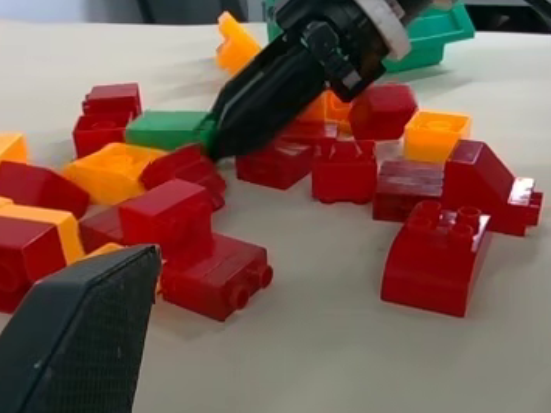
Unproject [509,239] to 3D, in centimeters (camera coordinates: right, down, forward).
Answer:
(10.7, 1.5, 27.2)

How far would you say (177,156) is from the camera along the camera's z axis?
0.302 meters

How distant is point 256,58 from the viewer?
1.075ft

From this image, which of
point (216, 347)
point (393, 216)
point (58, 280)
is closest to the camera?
point (58, 280)

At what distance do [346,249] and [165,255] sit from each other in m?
0.082

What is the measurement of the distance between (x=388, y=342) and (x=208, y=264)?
73mm

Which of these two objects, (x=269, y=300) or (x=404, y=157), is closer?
(x=269, y=300)

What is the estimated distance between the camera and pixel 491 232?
27.4 cm

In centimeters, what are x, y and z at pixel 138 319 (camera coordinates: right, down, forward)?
(-2.0, 1.7, 9.3)

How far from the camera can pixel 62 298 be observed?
74 mm

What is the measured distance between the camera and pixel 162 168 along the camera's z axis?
0.294 m

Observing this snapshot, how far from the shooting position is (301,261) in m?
0.267

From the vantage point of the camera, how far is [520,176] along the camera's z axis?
0.331m

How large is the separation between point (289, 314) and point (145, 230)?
2.49 inches

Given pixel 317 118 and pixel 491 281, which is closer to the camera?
pixel 491 281

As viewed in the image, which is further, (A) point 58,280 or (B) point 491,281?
(B) point 491,281

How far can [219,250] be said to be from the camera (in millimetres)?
244

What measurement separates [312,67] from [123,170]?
10.4 centimetres

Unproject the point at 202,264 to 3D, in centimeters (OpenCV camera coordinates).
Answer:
(-2.7, 2.2, 23.4)

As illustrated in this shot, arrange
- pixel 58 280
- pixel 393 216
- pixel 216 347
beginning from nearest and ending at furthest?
pixel 58 280 → pixel 216 347 → pixel 393 216

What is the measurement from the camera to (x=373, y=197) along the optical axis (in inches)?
12.11

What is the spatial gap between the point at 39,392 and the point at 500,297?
0.680 feet

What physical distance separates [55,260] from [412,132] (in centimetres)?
19.1
